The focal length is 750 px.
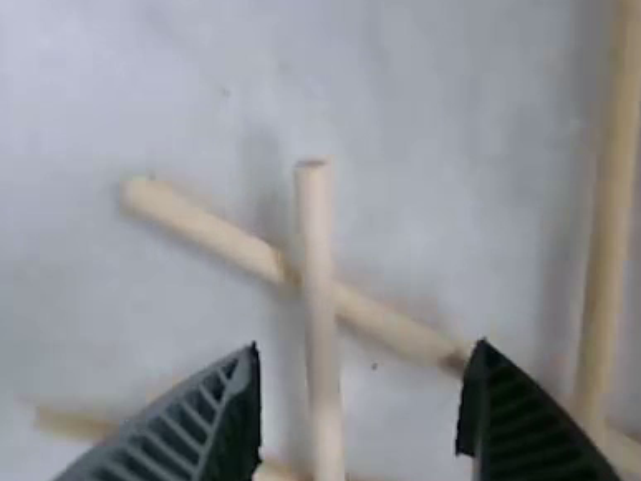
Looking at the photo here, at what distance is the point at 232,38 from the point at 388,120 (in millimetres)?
26

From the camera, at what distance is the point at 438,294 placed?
125mm

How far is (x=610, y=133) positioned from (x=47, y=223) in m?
0.088

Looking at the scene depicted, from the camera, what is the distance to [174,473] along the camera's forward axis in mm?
100

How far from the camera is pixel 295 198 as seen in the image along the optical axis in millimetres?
117

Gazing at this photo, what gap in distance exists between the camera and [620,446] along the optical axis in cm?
14.1

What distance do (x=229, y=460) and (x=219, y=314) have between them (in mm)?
26

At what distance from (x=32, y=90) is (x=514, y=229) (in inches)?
3.02

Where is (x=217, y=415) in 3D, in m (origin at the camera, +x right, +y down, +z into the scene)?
(-0.015, 0.026, 0.110)

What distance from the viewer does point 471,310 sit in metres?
0.127

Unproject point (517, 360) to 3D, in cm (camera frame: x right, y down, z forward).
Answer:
(3.4, 2.1, 13.2)

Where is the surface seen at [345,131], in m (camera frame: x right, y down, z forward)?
(0.004, -0.016, 0.113)

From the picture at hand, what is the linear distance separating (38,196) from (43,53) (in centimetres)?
2.3

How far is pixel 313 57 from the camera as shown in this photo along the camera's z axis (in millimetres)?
108

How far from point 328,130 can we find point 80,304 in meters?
0.051

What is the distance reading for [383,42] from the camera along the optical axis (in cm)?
10.7

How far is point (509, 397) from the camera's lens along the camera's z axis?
0.116m

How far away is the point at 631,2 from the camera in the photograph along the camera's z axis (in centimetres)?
10.5
